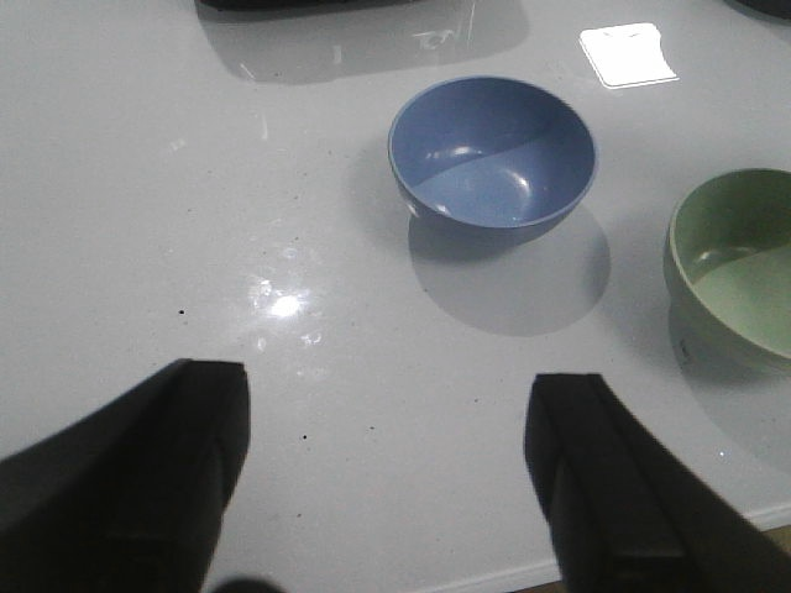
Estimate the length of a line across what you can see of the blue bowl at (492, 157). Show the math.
Physical size ~ 13.2 cm
Edge pixels: (390, 139), (592, 173)
Size in the image = sqrt((592 - 390)**2 + (173 - 139)**2) = 205 px
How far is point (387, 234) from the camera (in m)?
0.423
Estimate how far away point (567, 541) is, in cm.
8.7
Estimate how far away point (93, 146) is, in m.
0.469
